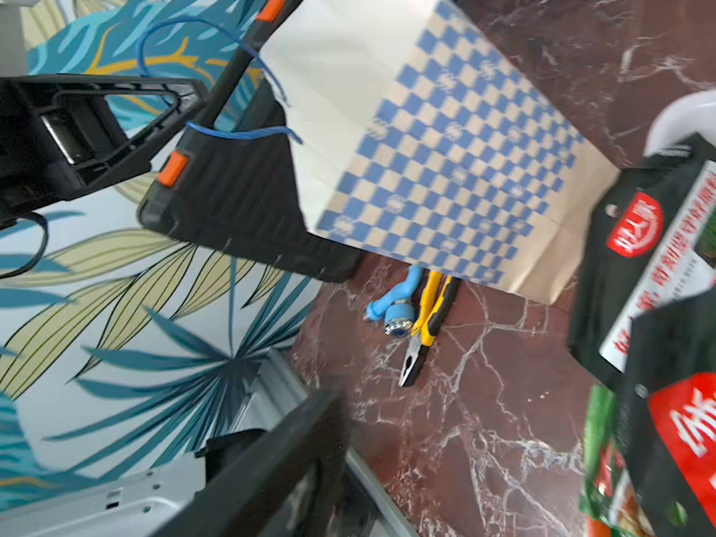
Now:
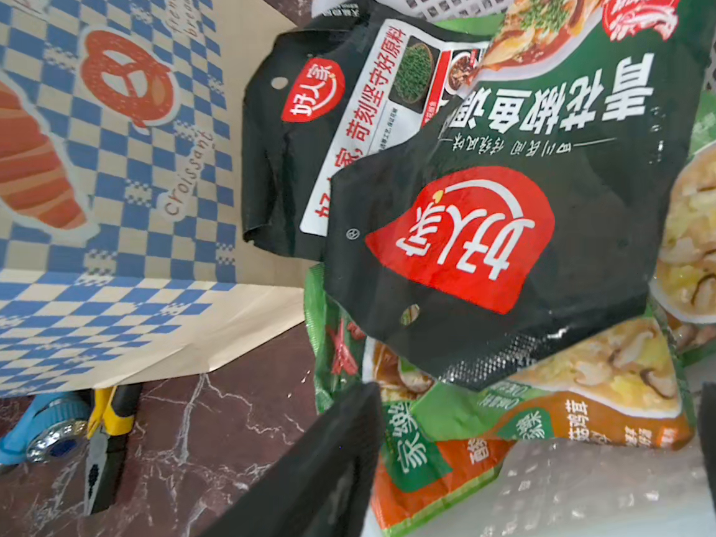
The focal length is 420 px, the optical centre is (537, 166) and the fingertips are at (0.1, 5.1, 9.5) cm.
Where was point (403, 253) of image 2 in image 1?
[677, 433]
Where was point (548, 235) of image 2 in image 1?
out of view
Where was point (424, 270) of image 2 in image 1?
[697, 476]
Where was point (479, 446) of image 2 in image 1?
out of view
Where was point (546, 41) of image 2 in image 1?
out of view
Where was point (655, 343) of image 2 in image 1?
out of view
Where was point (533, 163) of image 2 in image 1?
out of view
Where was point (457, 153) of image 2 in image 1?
out of view
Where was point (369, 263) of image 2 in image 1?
[648, 426]
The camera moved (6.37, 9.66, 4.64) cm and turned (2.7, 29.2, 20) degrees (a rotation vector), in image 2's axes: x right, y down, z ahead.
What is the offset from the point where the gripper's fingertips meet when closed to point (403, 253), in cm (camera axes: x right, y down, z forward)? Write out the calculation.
Same point in image 1: (677, 433)
Lens distortion: small, but non-square pixels can throw off triangulation
Estimated depth ≈ 19.3 cm
Right of the camera ≈ -6.1 cm
Down from the camera ≈ 3.8 cm
From the fingertips = (right, down, depth) - fingertips = (-6.1, 3.8, 19.3) - (0.1, 5.1, 9.5) = (-6.2, -1.3, 9.8) cm
Would the fingertips close on that exact spot? no
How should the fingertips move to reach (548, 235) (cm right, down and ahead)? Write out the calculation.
Same point in image 1: out of view, so can't triangulate
Estimated depth ≈ 15.2 cm
Right of the camera = (x - centre x) · depth / focal length = (548 - 537) · 15.2 / 420 = 0.4 cm
Down from the camera = (y - centre y) · depth / focal length = (235 - 166) · 15.2 / 420 = 2.5 cm
From the fingertips = (right, down, depth) - fingertips = (0.4, 2.5, 15.2) - (0.1, 5.1, 9.5) = (0.3, -2.6, 5.7) cm
Would the fingertips close on that exact spot? no
